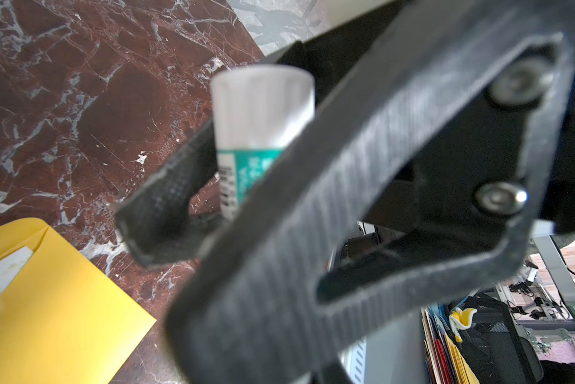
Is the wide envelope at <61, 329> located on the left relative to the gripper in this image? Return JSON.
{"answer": true}
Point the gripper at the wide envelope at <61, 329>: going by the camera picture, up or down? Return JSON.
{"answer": "down"}
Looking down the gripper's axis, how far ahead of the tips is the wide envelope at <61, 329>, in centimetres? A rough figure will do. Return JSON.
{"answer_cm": 3}
